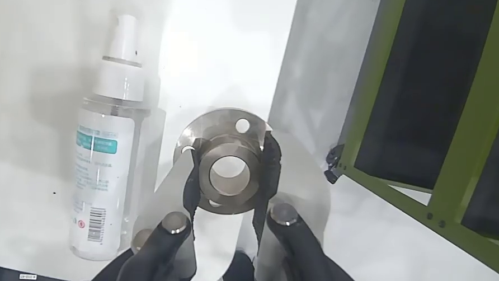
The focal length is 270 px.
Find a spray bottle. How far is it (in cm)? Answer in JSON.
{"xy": [111, 116], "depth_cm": 14.5}
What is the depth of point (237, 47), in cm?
16.8
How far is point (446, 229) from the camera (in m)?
0.38
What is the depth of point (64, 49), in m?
0.17
